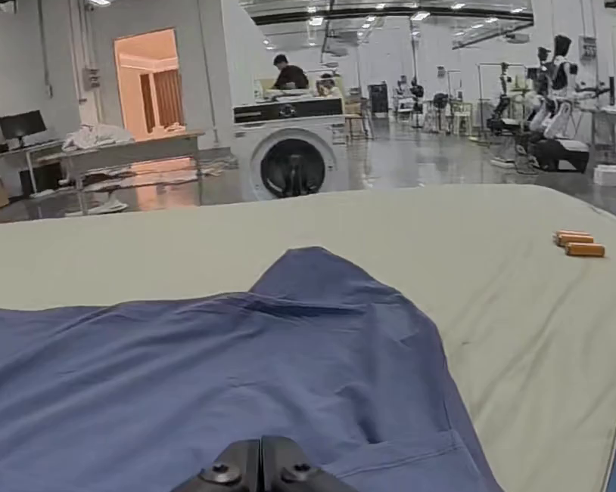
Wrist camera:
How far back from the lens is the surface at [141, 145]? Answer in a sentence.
The surface at [141, 145] appears at a camera distance of 2186 mm.
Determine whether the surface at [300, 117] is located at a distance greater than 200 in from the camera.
No.
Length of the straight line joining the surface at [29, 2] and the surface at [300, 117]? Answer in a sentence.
The vector from the surface at [29, 2] to the surface at [300, 117] has a length of 6562 mm.
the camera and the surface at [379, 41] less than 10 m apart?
Yes.
